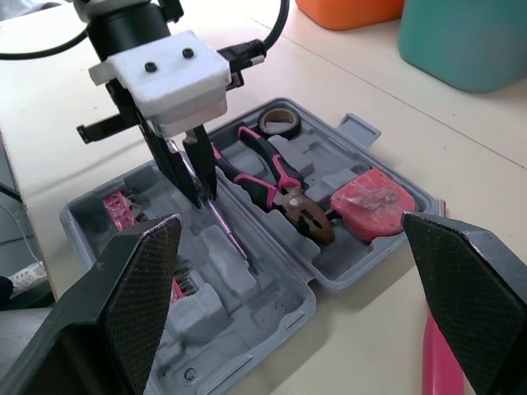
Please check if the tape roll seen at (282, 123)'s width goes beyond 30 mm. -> yes
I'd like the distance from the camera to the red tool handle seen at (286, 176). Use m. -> 0.275 m
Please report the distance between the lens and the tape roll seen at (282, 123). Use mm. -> 337 mm
